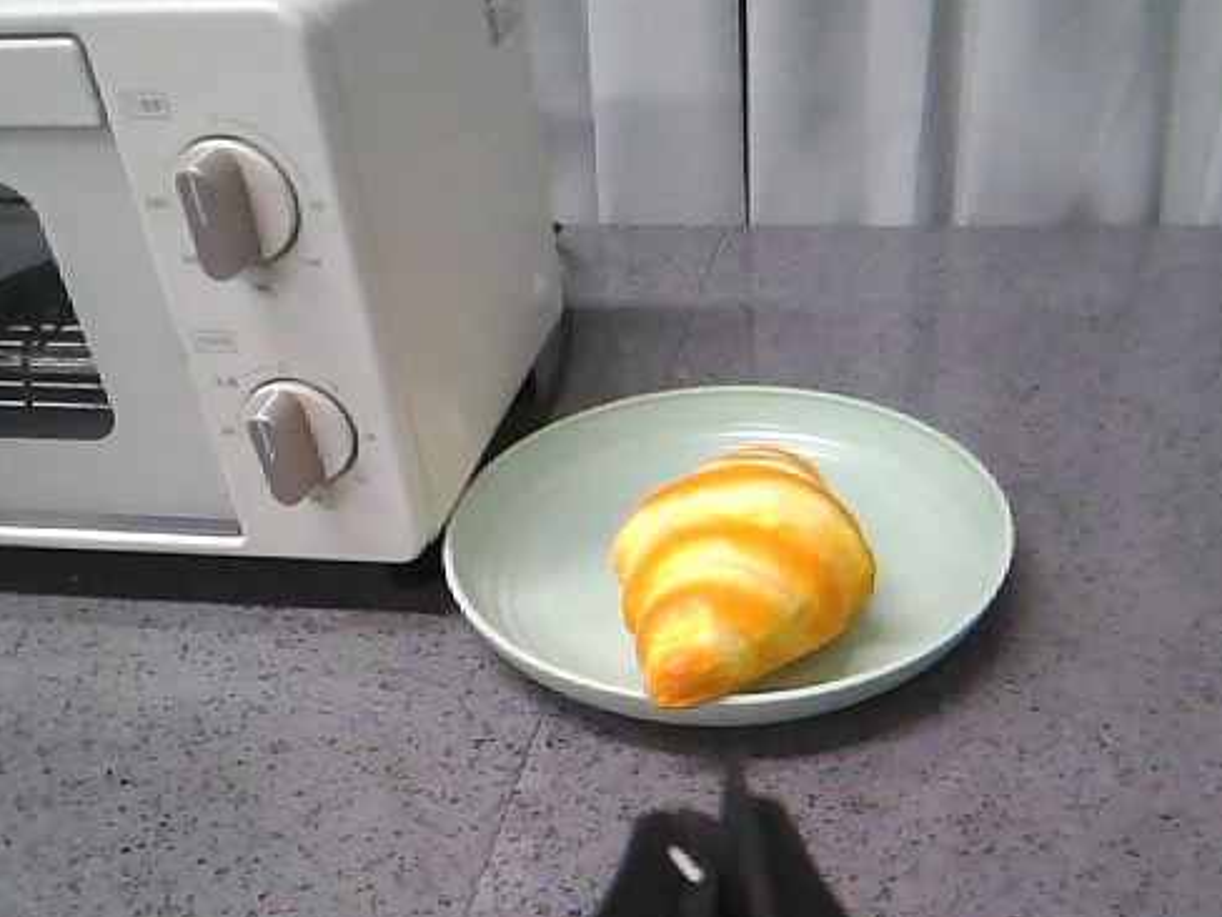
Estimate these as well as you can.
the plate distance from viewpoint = 46.0 cm
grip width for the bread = 7.6 cm
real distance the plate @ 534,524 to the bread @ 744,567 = 12.9 cm
